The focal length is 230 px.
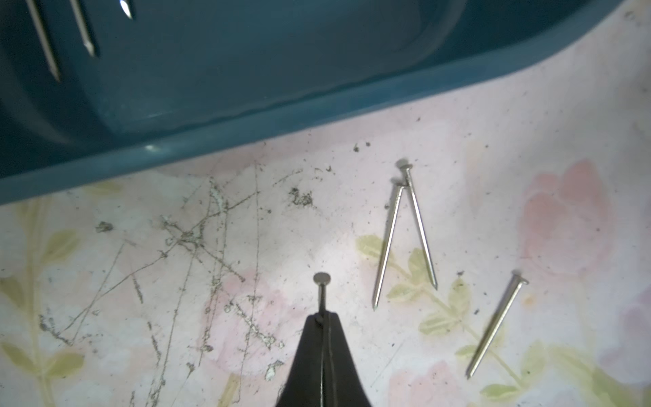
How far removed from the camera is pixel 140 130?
0.379 feet

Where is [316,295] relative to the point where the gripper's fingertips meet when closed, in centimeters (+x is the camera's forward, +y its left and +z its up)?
(4.4, 0.4, -0.5)

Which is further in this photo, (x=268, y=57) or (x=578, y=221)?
(x=578, y=221)

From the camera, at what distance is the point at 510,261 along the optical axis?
0.443 ft

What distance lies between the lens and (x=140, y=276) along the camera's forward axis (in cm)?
13.4

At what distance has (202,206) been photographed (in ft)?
0.413

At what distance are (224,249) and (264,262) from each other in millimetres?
24

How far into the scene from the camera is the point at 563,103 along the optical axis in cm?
11.6

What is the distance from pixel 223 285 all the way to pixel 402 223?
0.111 meters

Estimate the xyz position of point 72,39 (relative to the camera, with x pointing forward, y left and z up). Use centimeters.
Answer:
(10.5, 11.6, 6.9)

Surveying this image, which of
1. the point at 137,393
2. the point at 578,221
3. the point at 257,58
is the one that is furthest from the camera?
the point at 137,393

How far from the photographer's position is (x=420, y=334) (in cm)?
14.5

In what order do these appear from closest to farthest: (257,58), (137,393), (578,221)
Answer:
(257,58)
(578,221)
(137,393)

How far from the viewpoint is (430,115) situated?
0.117m

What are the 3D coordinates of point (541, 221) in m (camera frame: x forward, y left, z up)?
(0.130, -0.125, -0.012)

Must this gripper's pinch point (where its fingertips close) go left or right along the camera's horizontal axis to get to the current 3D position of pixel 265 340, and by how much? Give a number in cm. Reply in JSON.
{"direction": "left", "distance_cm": 3.6}

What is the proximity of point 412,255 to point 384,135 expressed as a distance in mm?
67

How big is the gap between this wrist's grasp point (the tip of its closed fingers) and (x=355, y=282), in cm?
4.6

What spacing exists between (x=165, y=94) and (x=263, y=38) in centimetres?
5.5

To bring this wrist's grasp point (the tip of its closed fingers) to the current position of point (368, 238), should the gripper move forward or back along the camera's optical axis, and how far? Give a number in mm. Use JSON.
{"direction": "forward", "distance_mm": 36}

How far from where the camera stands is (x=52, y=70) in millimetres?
106

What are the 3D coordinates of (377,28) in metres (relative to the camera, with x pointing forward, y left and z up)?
(0.108, -0.026, 0.076)

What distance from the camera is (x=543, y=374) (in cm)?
15.3

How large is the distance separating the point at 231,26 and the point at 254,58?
16 millimetres

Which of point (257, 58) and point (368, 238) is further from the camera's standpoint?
point (368, 238)

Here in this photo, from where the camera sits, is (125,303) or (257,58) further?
(125,303)

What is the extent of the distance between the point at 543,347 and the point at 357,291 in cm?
12.9
